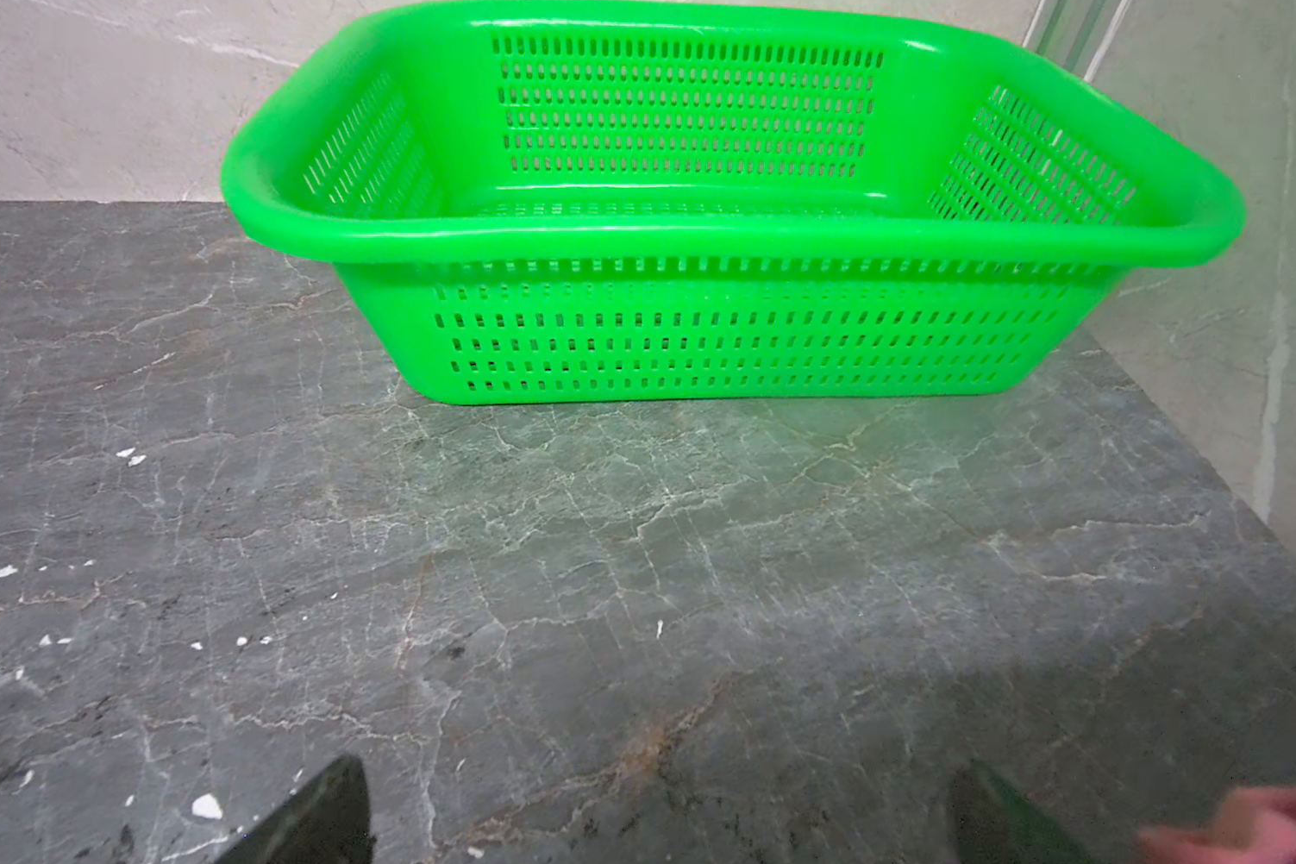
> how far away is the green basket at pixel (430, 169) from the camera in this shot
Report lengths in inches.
Roughly 13.4 in.
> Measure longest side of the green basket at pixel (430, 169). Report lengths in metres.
0.347 m end to end.
